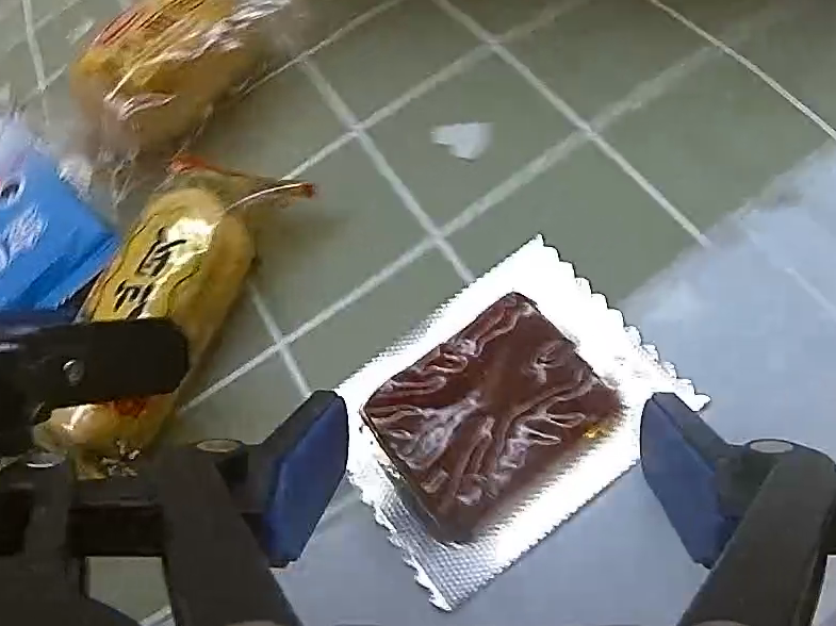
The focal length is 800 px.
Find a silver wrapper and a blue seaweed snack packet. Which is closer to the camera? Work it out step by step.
Silver wrapper: at (452, 571), depth ~ 15.7 cm
Blue seaweed snack packet: at (7, 239), depth ~ 23.0 cm
Compare the depths: 15.7 < 23.0
Answer: silver wrapper
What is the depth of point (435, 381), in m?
0.184
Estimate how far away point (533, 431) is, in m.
0.171
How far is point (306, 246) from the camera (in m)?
0.216
